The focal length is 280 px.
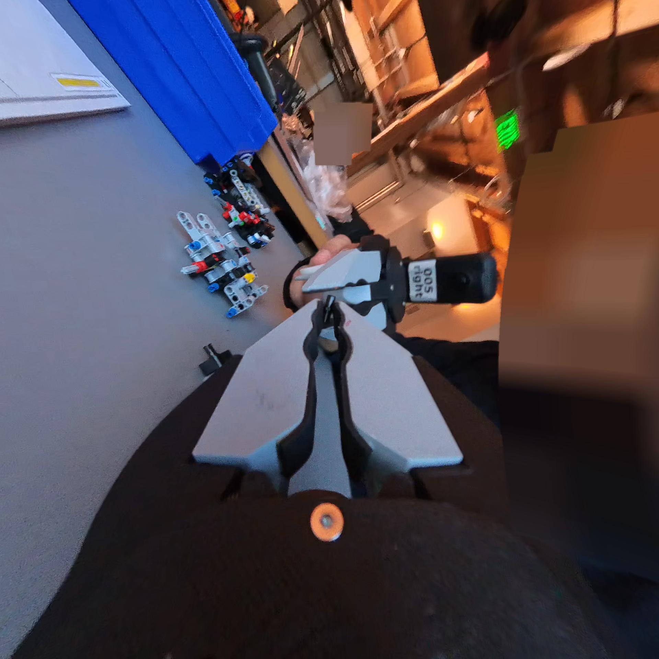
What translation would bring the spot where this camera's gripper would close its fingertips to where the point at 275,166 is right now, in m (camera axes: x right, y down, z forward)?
(-0.103, -0.299, 0.379)

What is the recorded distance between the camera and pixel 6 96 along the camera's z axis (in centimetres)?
14.0

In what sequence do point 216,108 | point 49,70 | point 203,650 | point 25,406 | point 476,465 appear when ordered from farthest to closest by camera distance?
1. point 216,108
2. point 49,70
3. point 25,406
4. point 476,465
5. point 203,650

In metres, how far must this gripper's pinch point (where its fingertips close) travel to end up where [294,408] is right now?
0.09

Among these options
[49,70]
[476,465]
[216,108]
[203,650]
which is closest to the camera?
[203,650]

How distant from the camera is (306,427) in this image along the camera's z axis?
2.85 inches

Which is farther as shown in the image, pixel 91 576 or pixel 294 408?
pixel 294 408

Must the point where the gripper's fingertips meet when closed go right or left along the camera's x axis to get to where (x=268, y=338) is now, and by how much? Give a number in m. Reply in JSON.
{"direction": "left", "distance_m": 0.022}

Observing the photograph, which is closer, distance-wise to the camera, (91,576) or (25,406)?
(91,576)

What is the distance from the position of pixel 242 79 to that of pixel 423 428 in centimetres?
36.7

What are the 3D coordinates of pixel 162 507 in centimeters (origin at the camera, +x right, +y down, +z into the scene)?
(-3.3, 3.6, 5.5)

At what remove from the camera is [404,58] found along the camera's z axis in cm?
494.6

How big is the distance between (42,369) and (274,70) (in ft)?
9.42

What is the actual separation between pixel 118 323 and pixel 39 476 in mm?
73

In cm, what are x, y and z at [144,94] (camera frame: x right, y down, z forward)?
(-19.5, -24.8, 29.1)

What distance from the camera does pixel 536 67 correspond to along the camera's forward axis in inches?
118.26

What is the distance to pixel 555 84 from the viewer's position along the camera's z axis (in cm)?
304.4

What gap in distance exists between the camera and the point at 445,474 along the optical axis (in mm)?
61

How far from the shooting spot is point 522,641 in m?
0.04

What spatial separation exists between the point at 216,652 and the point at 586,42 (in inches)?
156.30

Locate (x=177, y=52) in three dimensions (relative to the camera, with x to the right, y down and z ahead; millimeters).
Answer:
(-149, -271, 271)

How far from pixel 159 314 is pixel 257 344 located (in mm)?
100

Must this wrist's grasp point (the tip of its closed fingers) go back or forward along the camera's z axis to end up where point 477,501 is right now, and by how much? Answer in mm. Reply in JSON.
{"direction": "back", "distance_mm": 96}

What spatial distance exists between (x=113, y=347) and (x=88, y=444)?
4.5cm

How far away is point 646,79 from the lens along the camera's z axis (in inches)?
92.33

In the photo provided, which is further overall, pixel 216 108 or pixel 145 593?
pixel 216 108

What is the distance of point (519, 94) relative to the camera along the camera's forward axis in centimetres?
313.4
